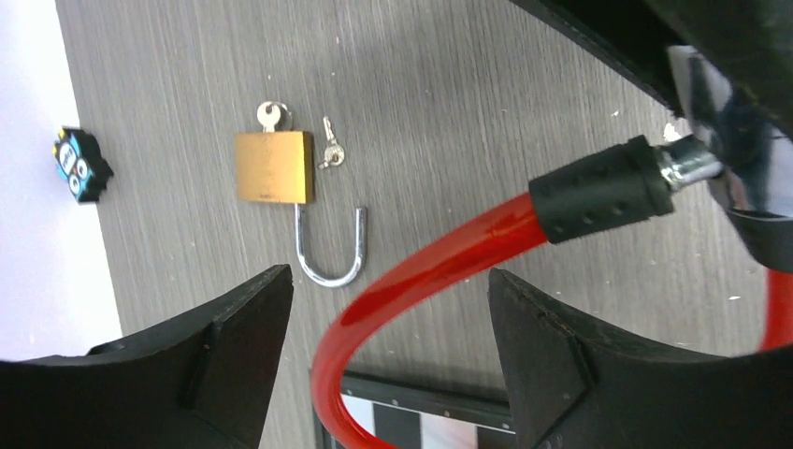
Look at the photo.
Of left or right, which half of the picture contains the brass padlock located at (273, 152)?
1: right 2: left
2
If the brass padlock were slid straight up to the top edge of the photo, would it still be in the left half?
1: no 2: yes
2
